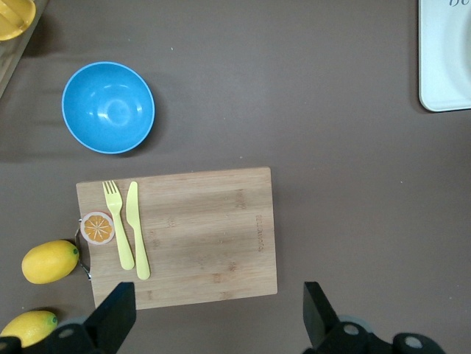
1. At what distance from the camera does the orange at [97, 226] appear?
The depth is 47.9 cm.
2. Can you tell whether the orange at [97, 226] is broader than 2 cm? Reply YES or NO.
YES.
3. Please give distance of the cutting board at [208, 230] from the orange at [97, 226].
Best guess: 18.7 cm.
